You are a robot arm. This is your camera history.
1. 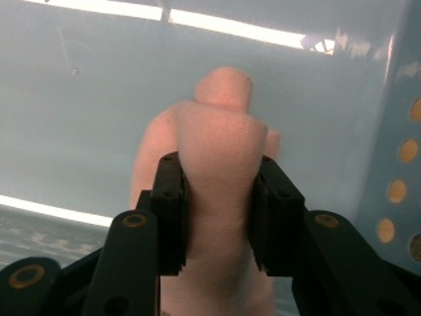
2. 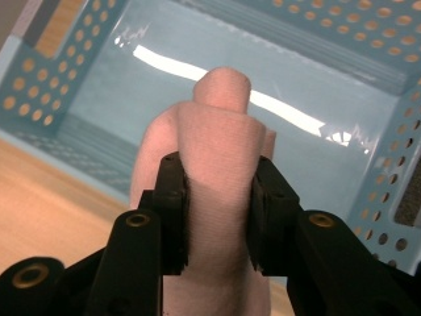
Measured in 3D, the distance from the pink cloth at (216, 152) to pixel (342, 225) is 1.5 inches.
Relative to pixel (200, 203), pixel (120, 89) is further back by 6.9 inches.
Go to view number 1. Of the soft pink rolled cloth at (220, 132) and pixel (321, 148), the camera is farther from pixel (321, 148).
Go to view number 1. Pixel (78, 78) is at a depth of 4.8 inches.
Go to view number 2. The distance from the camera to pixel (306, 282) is 2.7 inches.
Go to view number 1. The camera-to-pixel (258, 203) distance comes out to 3.3 inches.
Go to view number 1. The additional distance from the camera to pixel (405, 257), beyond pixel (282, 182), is 0.9 inches.
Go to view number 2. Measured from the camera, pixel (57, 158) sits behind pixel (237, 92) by 3.3 inches.
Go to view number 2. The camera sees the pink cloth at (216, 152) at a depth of 3.4 inches.
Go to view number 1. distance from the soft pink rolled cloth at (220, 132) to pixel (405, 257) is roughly 3.2 inches
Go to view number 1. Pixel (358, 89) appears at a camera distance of 5.0 inches.
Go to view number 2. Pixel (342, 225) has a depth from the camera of 2.8 inches.
